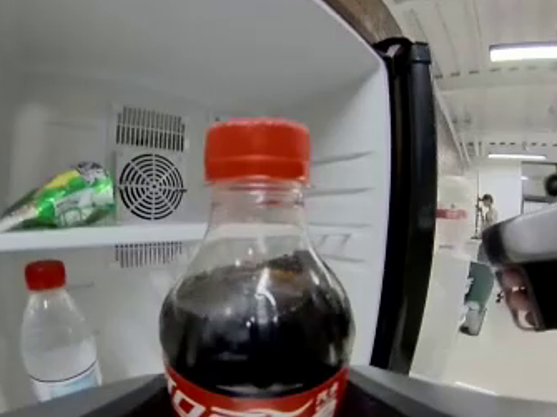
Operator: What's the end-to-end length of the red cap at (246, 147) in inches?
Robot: 1.4
